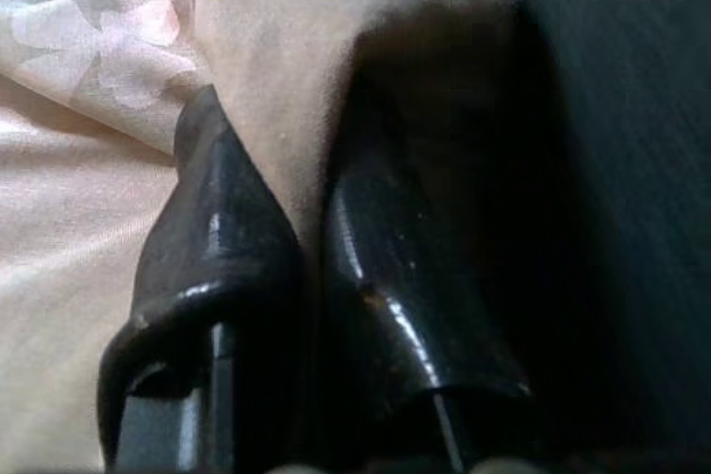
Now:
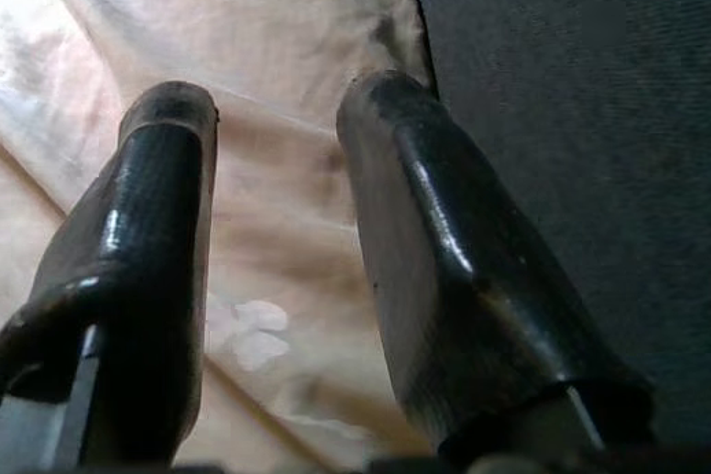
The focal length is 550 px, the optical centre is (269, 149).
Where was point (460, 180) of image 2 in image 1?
on the gripper
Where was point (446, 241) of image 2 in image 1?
on the gripper
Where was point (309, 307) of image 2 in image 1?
hidden
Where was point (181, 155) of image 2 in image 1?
on the gripper
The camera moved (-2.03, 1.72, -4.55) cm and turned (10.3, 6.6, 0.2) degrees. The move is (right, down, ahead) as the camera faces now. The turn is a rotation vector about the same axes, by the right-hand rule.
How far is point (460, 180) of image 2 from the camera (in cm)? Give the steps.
In image 1: it moves with the camera, so can't triangulate
Estimated depth ≈ 6.4 cm
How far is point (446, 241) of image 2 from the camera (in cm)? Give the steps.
In image 1: it moves with the camera, so can't triangulate
Estimated depth ≈ 6.0 cm
